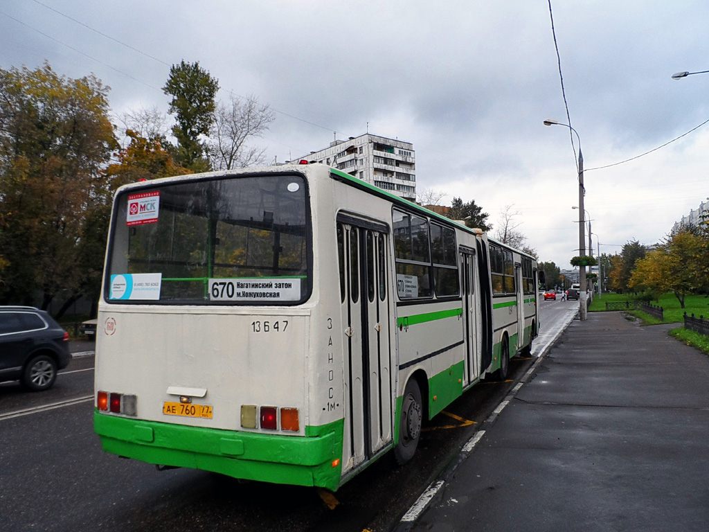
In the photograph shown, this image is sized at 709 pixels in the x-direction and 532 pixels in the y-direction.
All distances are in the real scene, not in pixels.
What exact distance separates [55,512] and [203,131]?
39278 mm

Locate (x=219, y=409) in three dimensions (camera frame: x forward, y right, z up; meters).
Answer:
(4.34, -1.05, -1.11)

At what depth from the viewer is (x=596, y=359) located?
1470 centimetres

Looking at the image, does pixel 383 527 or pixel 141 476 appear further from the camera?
pixel 141 476

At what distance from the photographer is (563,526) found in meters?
4.48

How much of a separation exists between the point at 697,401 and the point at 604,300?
6017cm

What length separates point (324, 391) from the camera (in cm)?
409

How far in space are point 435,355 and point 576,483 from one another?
6.69 ft

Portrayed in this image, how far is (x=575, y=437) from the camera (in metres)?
7.12

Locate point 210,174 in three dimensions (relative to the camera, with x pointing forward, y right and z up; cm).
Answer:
(482, -124, 78)

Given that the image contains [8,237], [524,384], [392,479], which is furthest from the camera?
[8,237]

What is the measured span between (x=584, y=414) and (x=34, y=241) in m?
24.9

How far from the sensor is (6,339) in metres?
10.1

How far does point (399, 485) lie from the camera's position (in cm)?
538

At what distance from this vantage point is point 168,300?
4727 mm

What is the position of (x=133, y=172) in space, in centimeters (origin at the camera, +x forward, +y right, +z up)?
(2811, -1107, 467)

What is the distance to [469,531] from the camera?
14.3ft

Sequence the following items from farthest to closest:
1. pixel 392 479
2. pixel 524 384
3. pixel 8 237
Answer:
pixel 8 237
pixel 524 384
pixel 392 479

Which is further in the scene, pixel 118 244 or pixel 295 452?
pixel 118 244

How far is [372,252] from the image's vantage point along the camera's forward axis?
5.15 m

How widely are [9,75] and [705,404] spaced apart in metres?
28.2

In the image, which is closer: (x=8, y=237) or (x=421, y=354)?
(x=421, y=354)

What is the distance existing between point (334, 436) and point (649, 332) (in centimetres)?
2141
